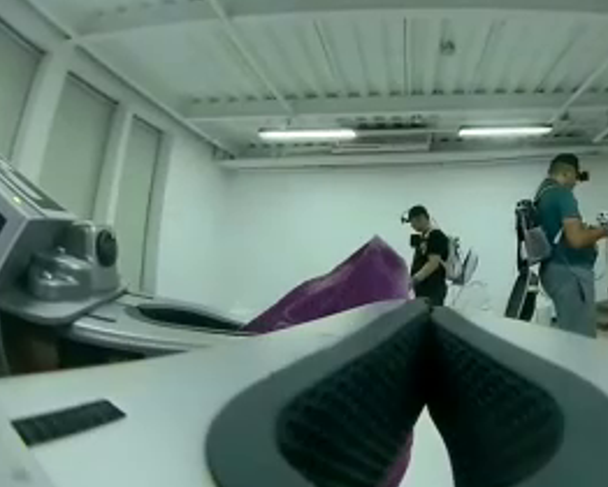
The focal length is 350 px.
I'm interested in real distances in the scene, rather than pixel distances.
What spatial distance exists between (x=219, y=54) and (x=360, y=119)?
1.891 meters

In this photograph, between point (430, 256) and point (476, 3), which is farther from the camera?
point (430, 256)

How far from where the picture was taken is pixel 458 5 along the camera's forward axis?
1.702 metres

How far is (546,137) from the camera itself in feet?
13.023

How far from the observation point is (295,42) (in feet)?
8.849

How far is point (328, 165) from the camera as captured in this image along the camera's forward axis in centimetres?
508.2

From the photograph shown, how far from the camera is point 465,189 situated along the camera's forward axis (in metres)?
4.528

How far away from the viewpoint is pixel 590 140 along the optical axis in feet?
12.328

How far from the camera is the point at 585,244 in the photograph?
1.563m

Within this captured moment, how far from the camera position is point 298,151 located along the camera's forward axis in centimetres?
505.9

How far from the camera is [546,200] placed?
5.618 feet

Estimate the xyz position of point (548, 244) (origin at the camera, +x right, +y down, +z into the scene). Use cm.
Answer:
(135.1, 8.3, 170.2)

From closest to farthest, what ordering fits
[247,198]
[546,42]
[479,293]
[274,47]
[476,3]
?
[476,3] < [546,42] < [274,47] < [479,293] < [247,198]

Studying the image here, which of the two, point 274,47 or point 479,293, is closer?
point 274,47

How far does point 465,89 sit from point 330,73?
55.94 inches

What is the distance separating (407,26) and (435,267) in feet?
6.537

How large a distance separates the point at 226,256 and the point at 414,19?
4200 mm

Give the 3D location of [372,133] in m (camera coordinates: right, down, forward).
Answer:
(0.767, -1.284, 3.988)

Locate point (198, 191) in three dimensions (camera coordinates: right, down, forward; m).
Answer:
(-1.425, -0.650, 4.919)

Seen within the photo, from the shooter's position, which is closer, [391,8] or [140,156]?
[391,8]

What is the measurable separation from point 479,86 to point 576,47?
1.097 meters

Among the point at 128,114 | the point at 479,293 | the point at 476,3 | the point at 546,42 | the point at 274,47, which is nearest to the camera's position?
the point at 476,3

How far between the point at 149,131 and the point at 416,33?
10.878 feet
